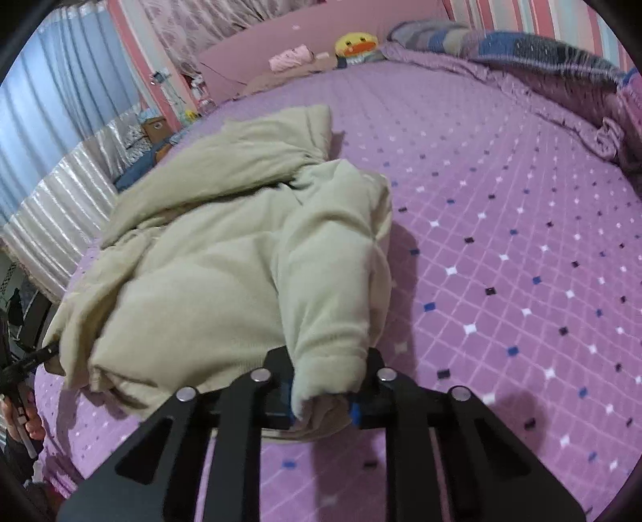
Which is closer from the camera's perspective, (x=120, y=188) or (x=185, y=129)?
(x=120, y=188)

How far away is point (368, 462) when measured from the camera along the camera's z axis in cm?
10.0

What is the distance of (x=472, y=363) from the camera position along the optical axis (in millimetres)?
118

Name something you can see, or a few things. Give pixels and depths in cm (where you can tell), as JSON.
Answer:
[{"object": "duck toy", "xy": [357, 44]}, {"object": "rumpled quilt", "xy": [522, 52]}, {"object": "wide bare stretch", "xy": [522, 249], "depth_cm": 15.0}]

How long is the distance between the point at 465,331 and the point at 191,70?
2.371 metres

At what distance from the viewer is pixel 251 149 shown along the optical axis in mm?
286

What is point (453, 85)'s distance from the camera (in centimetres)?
45.8

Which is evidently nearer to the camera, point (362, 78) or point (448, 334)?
point (448, 334)

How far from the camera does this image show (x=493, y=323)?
0.420 ft

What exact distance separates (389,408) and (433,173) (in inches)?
9.73

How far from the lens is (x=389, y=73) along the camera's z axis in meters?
0.689

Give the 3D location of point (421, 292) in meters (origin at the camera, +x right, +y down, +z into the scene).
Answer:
(0.069, 0.020, 0.161)

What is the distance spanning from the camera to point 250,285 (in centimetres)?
14.6

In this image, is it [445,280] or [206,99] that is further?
[206,99]

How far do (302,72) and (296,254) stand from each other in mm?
1587

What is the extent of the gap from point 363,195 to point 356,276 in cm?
5.3

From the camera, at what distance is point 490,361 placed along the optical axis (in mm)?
114

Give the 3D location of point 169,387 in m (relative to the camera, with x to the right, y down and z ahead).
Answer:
(-0.101, 0.082, 0.127)
